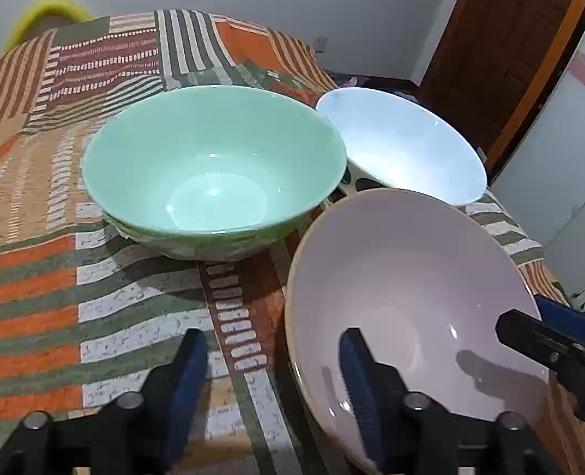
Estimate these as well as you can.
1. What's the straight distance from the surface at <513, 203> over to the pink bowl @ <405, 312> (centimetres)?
122.0cm
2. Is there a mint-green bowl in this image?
yes
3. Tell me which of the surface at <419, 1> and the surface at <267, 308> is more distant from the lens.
the surface at <419, 1>
